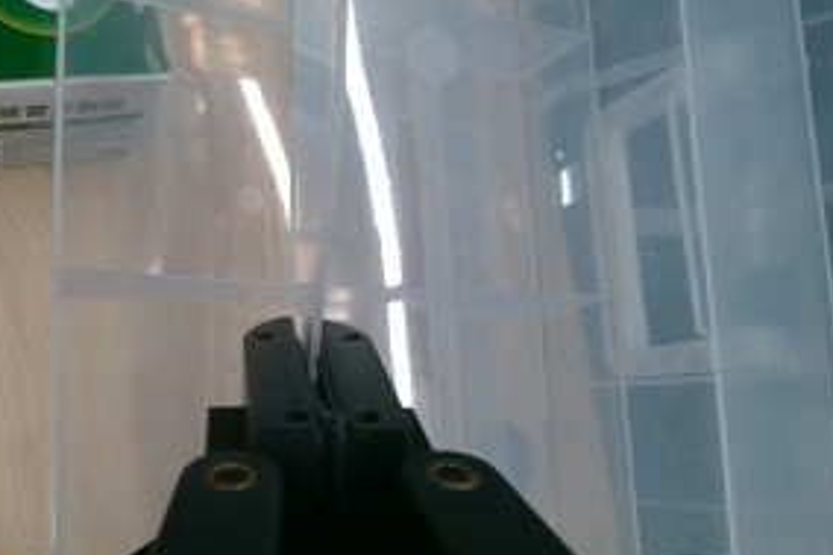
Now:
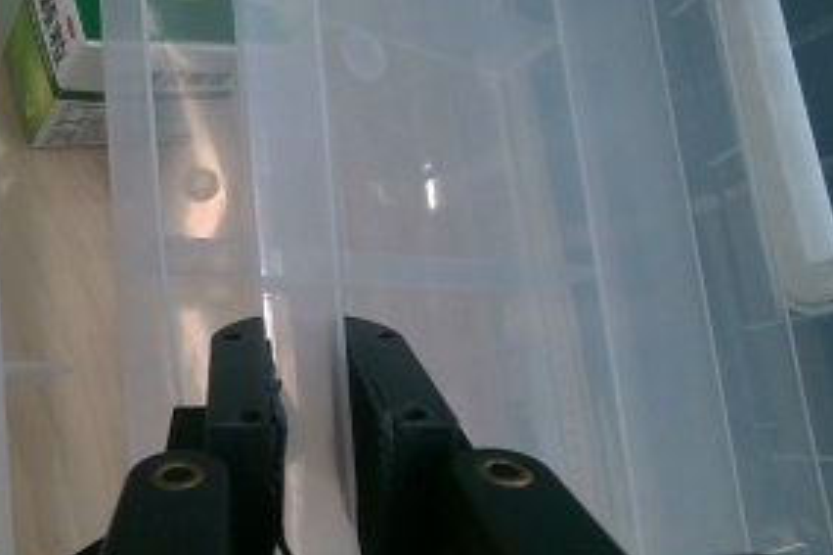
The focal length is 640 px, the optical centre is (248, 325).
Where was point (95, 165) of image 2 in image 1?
[26, 183]
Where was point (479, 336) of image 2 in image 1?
hidden
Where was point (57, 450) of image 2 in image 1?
out of view
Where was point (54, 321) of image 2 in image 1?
out of view
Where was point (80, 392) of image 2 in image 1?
out of view
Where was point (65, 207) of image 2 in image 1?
out of view
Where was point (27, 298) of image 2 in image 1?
out of view
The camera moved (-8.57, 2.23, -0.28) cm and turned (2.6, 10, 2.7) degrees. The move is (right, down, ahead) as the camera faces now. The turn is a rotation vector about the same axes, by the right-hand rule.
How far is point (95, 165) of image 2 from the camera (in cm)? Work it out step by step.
In image 1: (26, 183)
Lens distortion: small
Without the rotation = (26, 183) rotated by (-2.6, -10, -2.7) degrees = (-112, 217)
Parallax in x = -112 - 95 = -207 px
Pixels from centre = -112 - 248 = -360 px
Depth = (focal length × move right - pixels from centre × move ahead) / parallax = (640 × (-8.57) - (-360) × (-0.28)) / (-207) = (-5484.8 - 100.8) / (-207) = -5585.6 / (-207) = 27.0 cm
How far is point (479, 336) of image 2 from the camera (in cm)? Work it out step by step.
In image 1: hidden, so can't triangulate
Estimated depth ≈ 17.7 cm
